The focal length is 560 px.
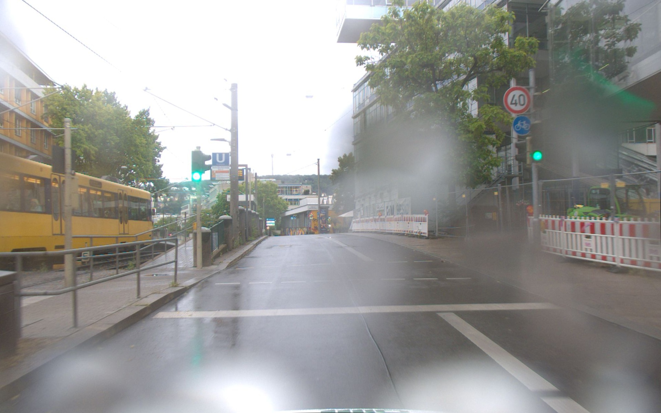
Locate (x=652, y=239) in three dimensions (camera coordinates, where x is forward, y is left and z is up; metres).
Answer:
(10.92, -6.22, -0.68)

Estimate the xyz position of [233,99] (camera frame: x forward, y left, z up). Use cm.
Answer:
(2336, 429, 414)

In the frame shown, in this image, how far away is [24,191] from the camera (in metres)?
17.7

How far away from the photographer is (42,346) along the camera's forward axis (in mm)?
5803

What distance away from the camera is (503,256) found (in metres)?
15.5

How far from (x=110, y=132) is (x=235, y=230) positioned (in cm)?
4818

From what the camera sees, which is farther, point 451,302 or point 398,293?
point 398,293

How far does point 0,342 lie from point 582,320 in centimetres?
673

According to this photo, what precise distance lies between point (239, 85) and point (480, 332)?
18.6 m

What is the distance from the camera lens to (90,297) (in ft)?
31.2

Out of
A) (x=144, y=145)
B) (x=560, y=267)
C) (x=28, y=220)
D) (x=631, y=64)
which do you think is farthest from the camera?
(x=144, y=145)

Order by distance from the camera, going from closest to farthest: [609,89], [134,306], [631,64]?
[134,306], [631,64], [609,89]

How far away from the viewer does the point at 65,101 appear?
6176cm

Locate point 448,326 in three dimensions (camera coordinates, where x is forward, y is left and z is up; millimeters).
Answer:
(7058, -1432, -1493)

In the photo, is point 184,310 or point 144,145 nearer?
point 184,310

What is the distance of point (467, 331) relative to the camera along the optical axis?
6.82m

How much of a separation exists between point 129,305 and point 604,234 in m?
9.99

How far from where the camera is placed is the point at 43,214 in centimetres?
1926

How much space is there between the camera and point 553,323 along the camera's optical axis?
23.7 feet

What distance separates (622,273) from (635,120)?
11.1m

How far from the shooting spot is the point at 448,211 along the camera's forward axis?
3302 centimetres

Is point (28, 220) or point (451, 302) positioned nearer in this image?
point (451, 302)

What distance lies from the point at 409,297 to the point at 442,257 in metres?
6.96
